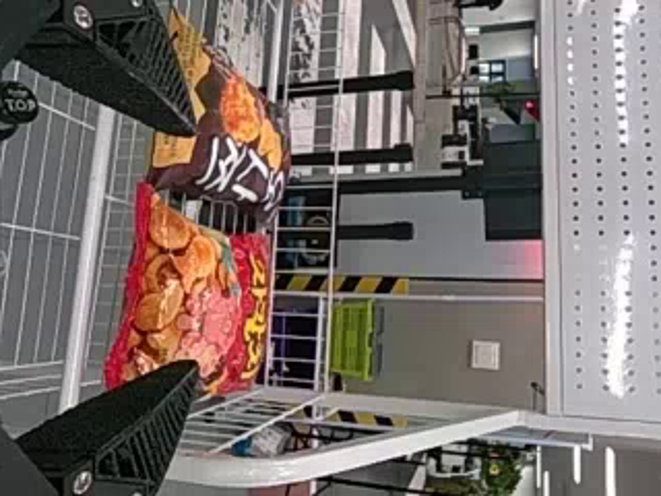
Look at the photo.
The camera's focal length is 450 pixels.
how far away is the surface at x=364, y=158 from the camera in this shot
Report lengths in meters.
1.79 m.
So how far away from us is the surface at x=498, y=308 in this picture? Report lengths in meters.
Estimated at 2.00 m.
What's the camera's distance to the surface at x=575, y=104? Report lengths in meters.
That's 0.48 m.
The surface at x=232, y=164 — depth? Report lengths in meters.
Roughly 0.42 m.
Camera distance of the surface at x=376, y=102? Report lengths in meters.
4.62 m, roughly.
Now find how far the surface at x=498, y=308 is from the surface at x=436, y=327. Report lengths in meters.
Estimated: 0.30 m.
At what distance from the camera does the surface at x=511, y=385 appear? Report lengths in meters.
Its depth is about 1.93 m.
